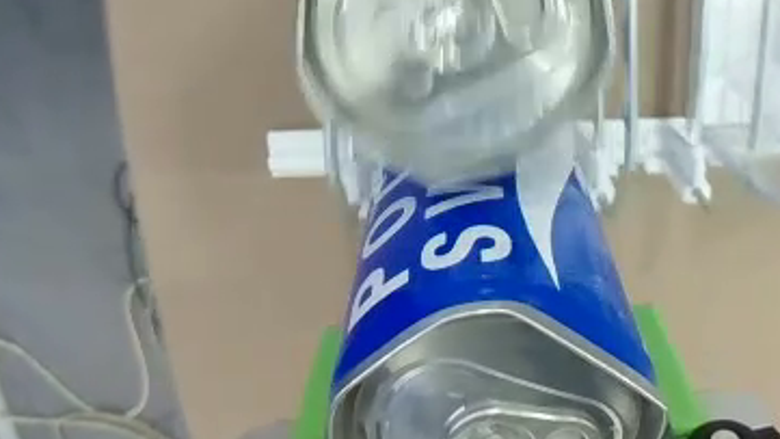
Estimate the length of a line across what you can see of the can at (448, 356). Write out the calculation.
True size: about 4.6 cm
Opposite edges: (333, 380), (634, 320)
Size in pixels = sqrt((634 - 333)^2 + (380 - 320)^2) = 307 px
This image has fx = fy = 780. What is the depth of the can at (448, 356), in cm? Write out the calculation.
Depth = focal length * true size / size in pixels = 780 * 4.6 / 307 = 11.7 cm
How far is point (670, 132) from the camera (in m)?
0.28
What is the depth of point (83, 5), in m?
1.13
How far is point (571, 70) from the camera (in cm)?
12.7
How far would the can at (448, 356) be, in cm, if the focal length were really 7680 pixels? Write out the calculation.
Depth = focal length * true size / size in pixels = 7680 * 4.6 / 307 = 115.1 cm
